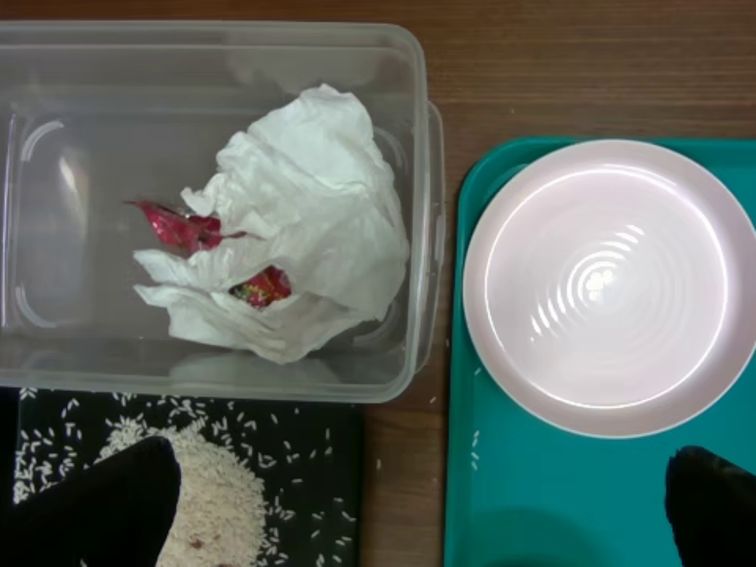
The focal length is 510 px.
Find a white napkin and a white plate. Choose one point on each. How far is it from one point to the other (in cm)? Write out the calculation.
White napkin: pixel (300, 191), depth: about 32.5 cm
White plate: pixel (615, 276), depth: about 33.2 cm
Gap in the image plane: about 21.0 cm
Depth gap = 33.2 - 32.5 = 0.7 cm
Straight-line distance = sqrt(gap in the image plane^2 + depth gap^2) = sqrt(21.0^2 + 0.7^2) = 21.0 cm
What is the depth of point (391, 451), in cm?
34.8
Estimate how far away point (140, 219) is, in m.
0.358
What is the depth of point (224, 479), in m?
0.348
